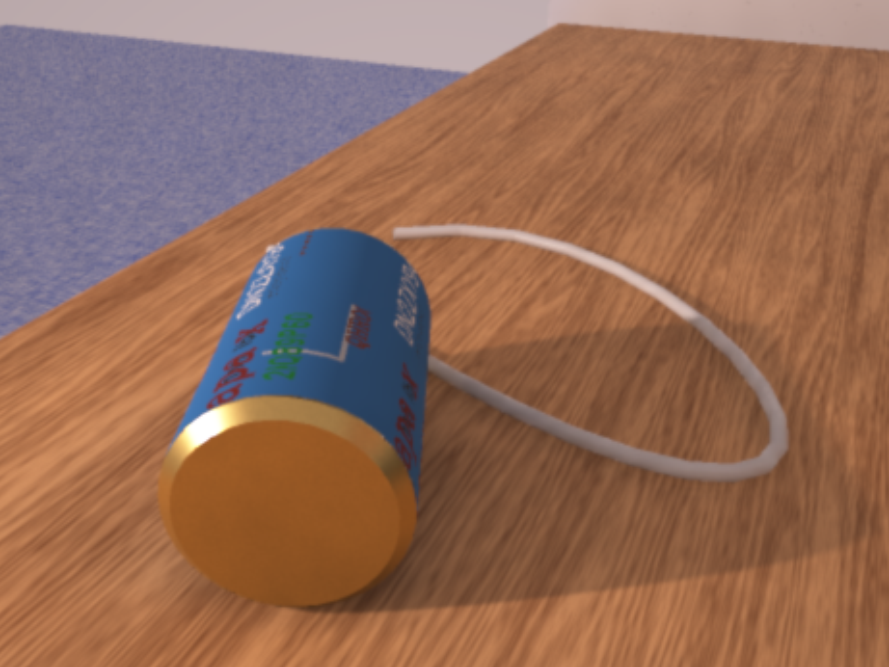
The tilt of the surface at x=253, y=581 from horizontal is 90 degrees.
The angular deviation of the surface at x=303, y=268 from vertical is 80 degrees.
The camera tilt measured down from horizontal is 26 degrees.
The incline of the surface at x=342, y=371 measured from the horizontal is 23 degrees.
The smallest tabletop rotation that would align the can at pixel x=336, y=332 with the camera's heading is 1 degree.
